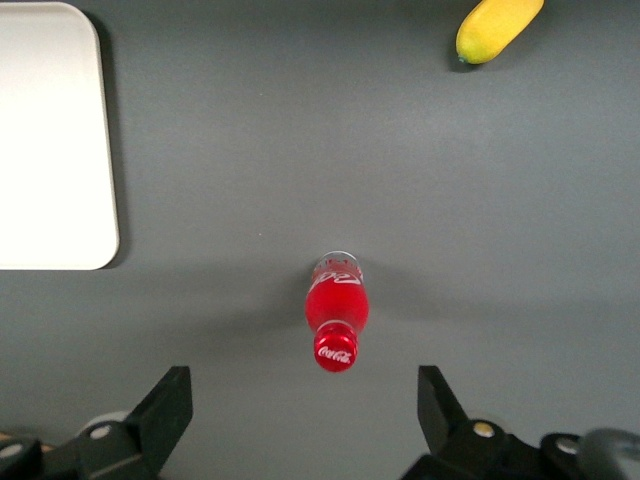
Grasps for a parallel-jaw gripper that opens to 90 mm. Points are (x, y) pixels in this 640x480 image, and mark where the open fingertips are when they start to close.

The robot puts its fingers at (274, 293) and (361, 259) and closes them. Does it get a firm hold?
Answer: No

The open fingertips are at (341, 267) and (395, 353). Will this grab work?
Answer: No

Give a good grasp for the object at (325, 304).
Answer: [[297, 323], [375, 320]]

